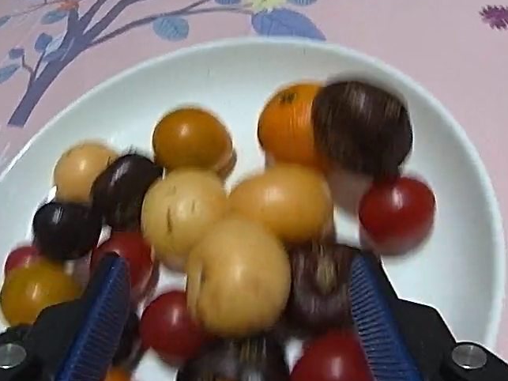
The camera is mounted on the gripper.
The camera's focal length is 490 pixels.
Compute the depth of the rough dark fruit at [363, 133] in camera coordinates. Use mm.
176 mm
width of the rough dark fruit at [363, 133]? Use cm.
4 cm
